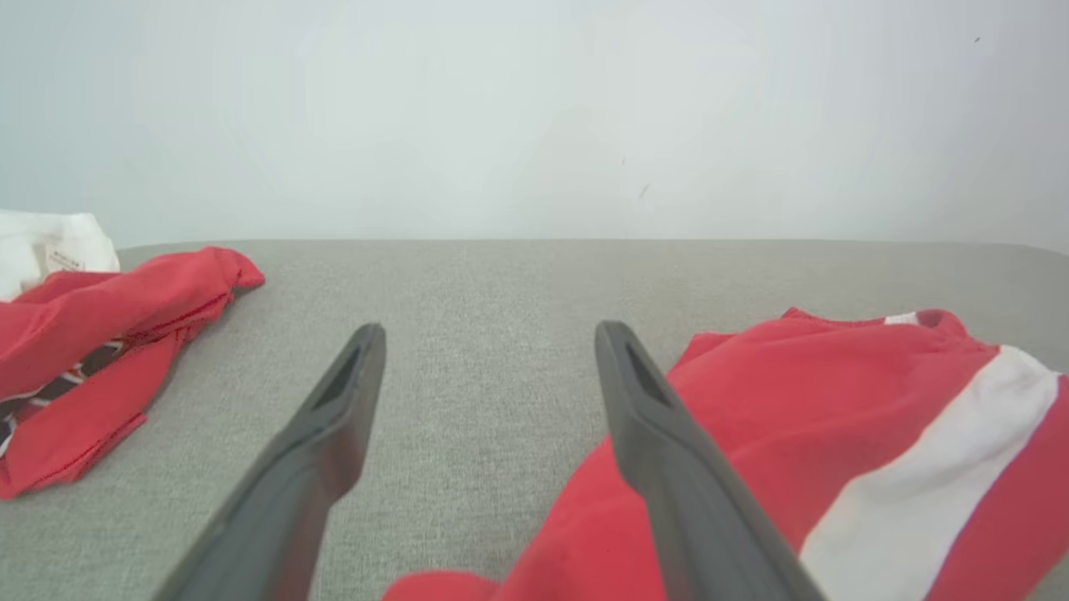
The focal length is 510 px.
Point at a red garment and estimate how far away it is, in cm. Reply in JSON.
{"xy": [1, 390], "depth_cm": 20.3}
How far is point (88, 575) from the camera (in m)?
0.190
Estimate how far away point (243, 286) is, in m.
0.355
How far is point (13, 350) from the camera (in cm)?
20.0
